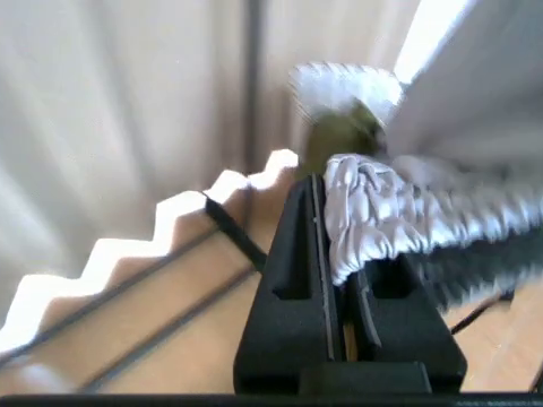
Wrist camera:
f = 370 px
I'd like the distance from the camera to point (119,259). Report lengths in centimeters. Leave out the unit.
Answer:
98.0
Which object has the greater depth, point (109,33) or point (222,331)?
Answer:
point (222,331)
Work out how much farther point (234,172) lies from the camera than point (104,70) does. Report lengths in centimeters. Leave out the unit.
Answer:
47.8
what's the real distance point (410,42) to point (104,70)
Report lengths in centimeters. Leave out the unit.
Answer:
99.9
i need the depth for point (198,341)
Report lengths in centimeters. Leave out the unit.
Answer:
87.4
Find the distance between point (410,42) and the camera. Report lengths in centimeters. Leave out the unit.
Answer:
122.2
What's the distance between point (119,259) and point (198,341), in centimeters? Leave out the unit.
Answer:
30.3
